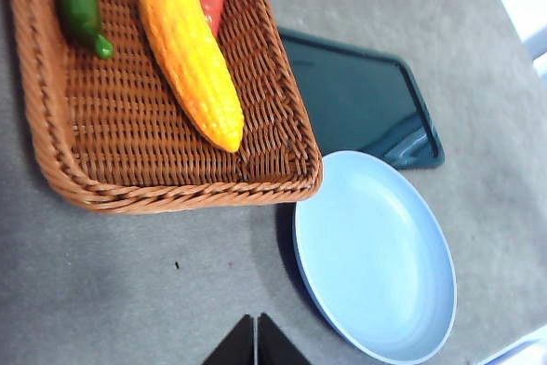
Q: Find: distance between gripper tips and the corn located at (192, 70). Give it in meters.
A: About 0.234 meters.
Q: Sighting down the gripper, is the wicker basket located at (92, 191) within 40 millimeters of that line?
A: No
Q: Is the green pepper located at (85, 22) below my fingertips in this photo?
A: No.
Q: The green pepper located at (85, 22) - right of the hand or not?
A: No
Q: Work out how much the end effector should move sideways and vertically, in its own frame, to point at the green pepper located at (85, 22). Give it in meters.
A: It's 0.116 meters to the left and 0.098 meters up in the gripper's frame.
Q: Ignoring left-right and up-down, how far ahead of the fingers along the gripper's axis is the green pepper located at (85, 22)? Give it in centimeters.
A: Something like 20.9 centimeters.
